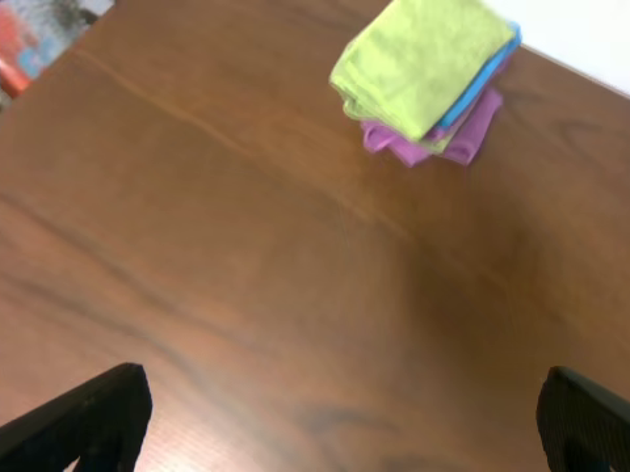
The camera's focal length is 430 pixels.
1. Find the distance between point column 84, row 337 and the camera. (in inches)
About 17.6 inches from the camera.
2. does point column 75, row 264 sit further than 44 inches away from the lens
nope
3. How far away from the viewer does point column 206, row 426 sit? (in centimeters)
I'd estimate 42.0 centimeters.
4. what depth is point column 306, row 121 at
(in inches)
Approximately 21.3 inches.
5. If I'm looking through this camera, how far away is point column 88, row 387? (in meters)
I'd estimate 0.080 meters.
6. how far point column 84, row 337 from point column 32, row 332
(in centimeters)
The distance is about 5.3 centimeters.
